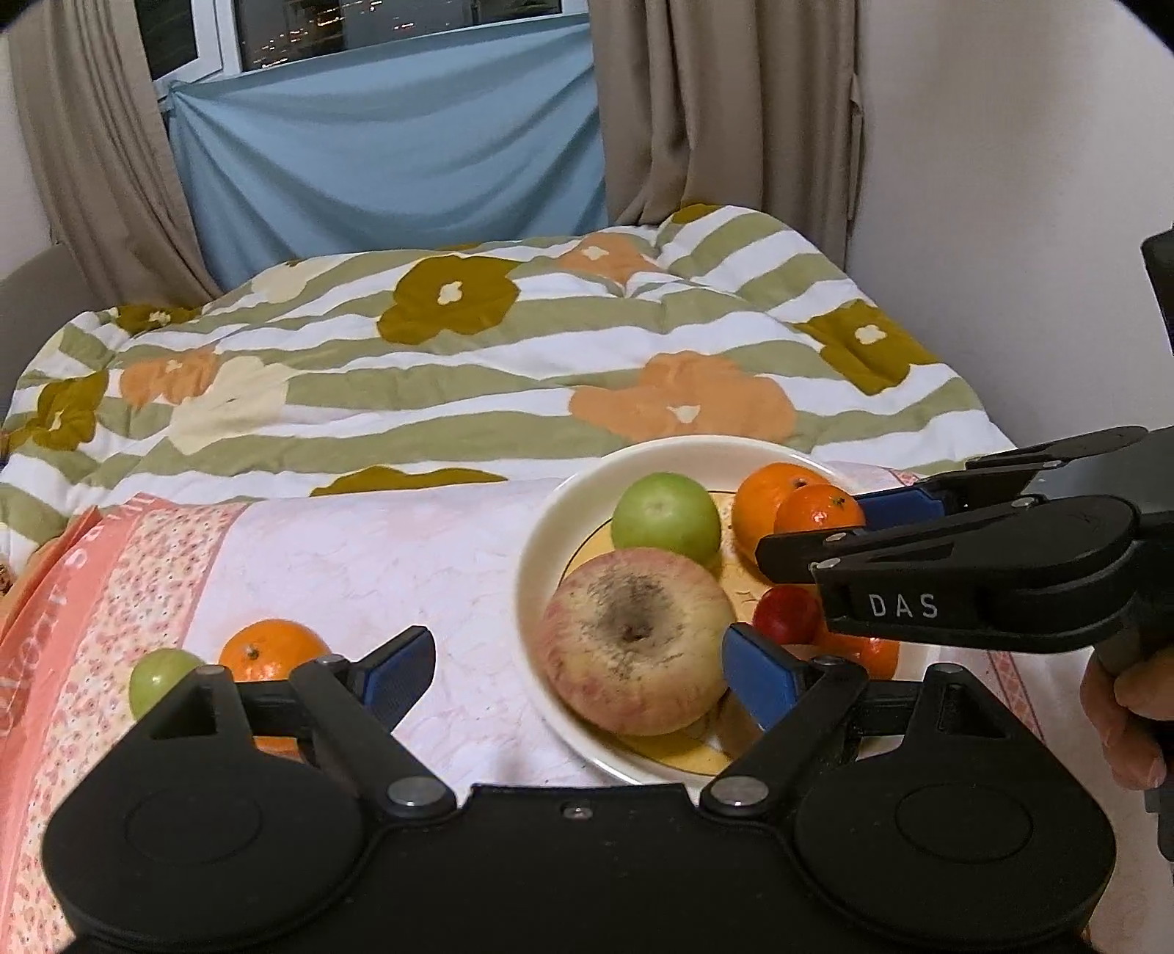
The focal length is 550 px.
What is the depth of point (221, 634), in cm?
25.8
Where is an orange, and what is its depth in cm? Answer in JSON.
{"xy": [764, 492], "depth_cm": 24.9}
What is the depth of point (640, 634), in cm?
18.2
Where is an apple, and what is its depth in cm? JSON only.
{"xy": [666, 511], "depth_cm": 24.1}
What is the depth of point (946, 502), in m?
0.17
